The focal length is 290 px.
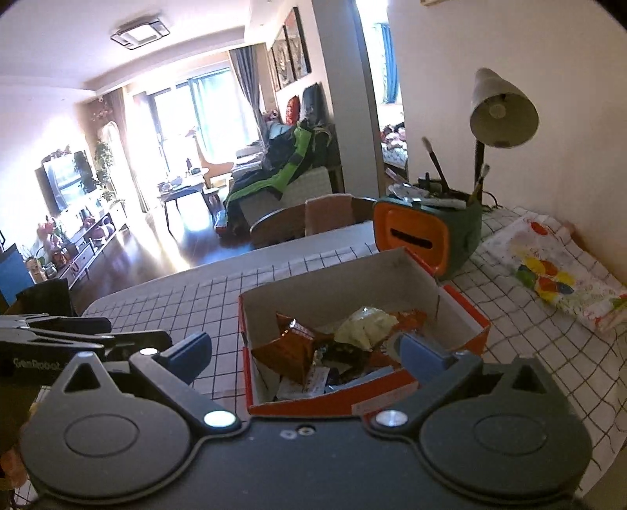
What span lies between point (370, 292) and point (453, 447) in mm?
439

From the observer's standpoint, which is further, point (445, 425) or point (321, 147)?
point (321, 147)

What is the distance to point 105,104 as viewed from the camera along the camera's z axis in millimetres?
3359

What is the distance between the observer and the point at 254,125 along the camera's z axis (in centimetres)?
435.8

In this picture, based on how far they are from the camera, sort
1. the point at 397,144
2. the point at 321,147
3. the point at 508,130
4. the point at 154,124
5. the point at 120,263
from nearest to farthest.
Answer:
the point at 508,130 < the point at 321,147 < the point at 120,263 < the point at 397,144 < the point at 154,124

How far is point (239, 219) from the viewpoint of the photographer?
2.14 metres

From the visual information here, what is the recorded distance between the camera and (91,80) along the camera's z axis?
285.6 cm

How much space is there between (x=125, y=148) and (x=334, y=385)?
4998mm

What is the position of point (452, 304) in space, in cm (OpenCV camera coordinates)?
(18.6, 4.8, 34.4)

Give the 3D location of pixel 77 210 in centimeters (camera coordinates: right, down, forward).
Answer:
(-306.7, -75.9, 292.3)

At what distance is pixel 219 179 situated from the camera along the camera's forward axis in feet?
14.26

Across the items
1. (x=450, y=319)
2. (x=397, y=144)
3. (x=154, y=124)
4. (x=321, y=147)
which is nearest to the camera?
(x=450, y=319)

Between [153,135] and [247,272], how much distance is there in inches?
182.29

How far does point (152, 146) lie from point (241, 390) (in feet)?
16.00

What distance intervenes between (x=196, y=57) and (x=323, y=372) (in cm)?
476.3

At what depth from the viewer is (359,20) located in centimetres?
160.6

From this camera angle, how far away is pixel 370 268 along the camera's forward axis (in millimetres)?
457

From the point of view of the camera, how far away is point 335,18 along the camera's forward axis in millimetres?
1574

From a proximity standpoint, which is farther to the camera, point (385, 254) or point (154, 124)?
point (154, 124)

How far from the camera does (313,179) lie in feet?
6.69

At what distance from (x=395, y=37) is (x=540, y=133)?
0.78 meters

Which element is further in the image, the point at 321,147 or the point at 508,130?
the point at 321,147

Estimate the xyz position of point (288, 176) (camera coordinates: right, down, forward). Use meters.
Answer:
(-0.137, -0.622, 1.935)
